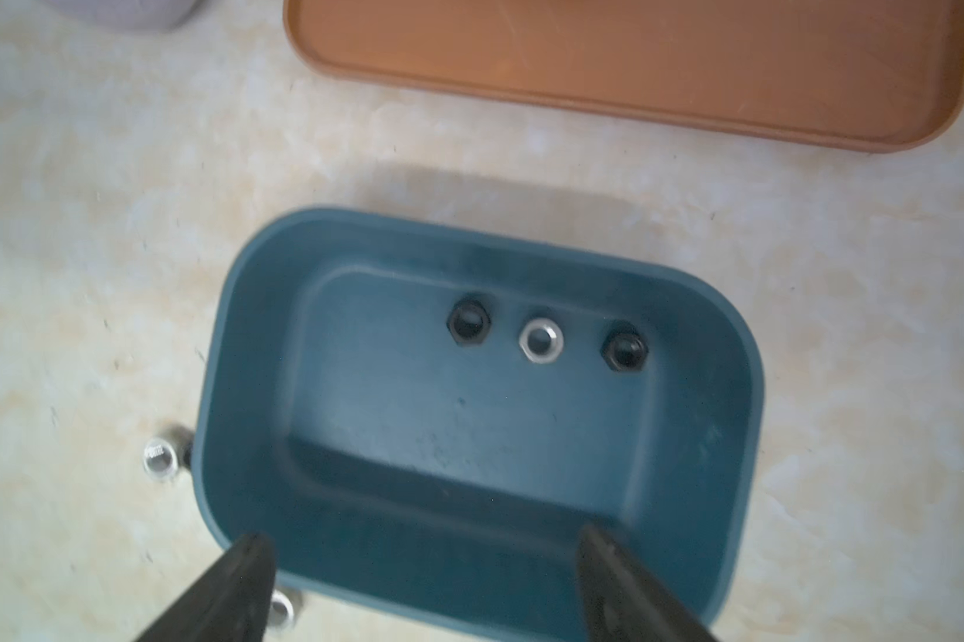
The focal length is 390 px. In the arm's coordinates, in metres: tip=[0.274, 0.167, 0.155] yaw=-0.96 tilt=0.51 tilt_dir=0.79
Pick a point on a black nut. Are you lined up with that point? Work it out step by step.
Black nut: at (467, 323)
Spot straight below the gripper: (452, 413)
Offset right in the picture ≈ 0.008 m
Offset up in the picture ≈ 0.050 m
Picture right, in the arm's axes = (cos(yaw), sin(yaw)) = (cos(-0.96), sin(-0.96)) = (0.574, -0.819)
Picture up, in the arm's axes = (-sin(yaw), cos(yaw)) = (0.819, 0.574)
Move = offset right × picture right + offset up × picture up = 0.008 × (0.574, -0.819) + 0.050 × (0.819, 0.574) = (0.046, 0.022) m
New position = tip + move = (0.274, 0.167) + (0.046, 0.022) = (0.320, 0.189) m
Length of the move = √(0.046² + 0.022²) = 0.051 m
Lined up (within 0.02 m)? 0.051 ≥ 0.02, so no
